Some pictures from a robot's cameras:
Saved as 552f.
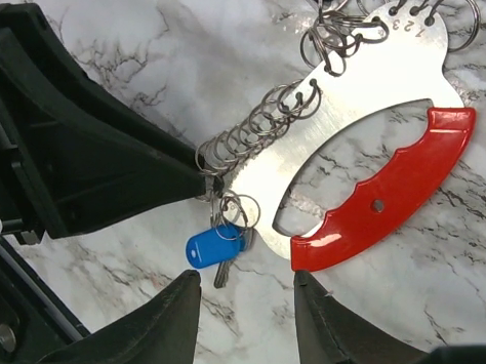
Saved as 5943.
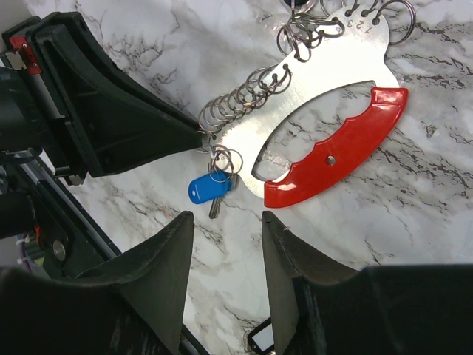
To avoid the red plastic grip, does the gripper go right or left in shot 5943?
left
